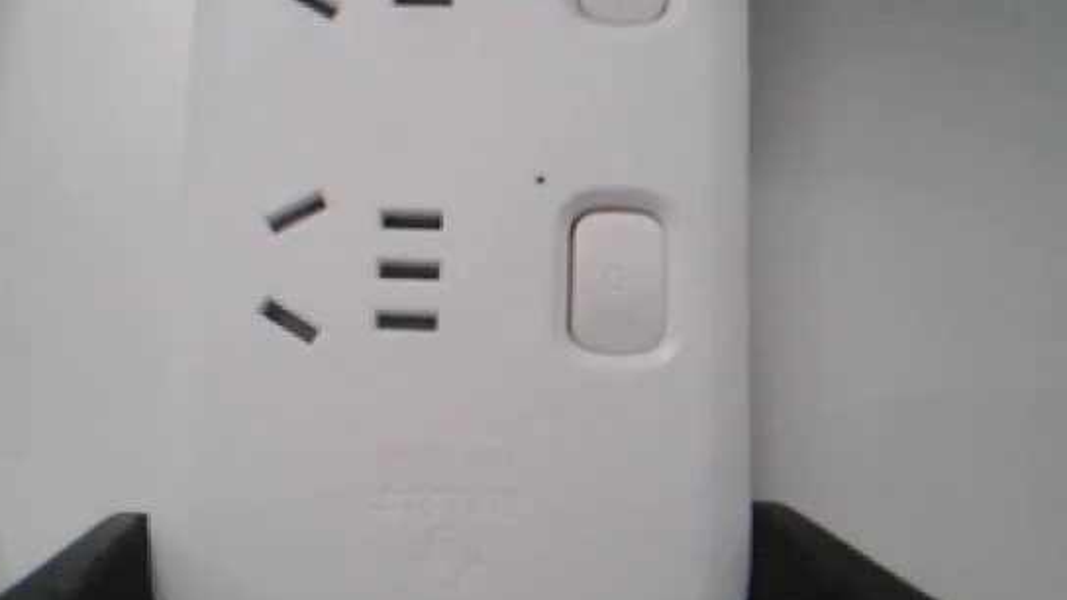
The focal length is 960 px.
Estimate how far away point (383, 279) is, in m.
0.114
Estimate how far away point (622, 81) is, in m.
0.117
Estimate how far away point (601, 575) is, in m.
0.107
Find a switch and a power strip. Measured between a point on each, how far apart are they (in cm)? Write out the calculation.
Switch: pixel (616, 246), depth: about 11.4 cm
Power strip: pixel (454, 481), depth: about 10.9 cm
Offset across the image: about 3.3 cm
Depth offset = 11.4 - 10.9 = 0.5 cm
Straight-line distance = sqrt(offset across the image^2 + depth offset^2) = sqrt(3.3^2 + 0.5^2) = 3.3 cm
